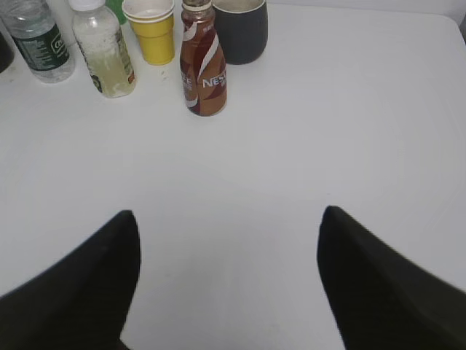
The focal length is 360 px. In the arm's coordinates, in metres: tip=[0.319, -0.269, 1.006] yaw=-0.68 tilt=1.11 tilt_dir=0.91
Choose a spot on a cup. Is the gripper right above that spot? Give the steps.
Cup: pixel (149, 17)
Going straight down, the gripper lands: below the picture
Gap right in the picture ≈ -0.104 m
Gap up in the picture ≈ 0.386 m
Picture right, in the arm's axes = (cos(yaw), sin(yaw)) = (cos(-0.68), sin(-0.68)) = (0.778, -0.629)
Picture up, in the arm's axes = (-sin(yaw), cos(yaw)) = (0.629, 0.778)
Move = gap right × picture right + gap up × picture up = -0.104 × (0.778, -0.629) + 0.386 × (0.629, 0.778) = (0.162, 0.366) m
Target = tip + move = (0.319, -0.269) + (0.162, 0.366) = (0.481, 0.097) m
Length of the move = √(0.162² + 0.366²) = 0.400 m
Lined up (within 0.02 m)? 0.400 ≥ 0.02, so no
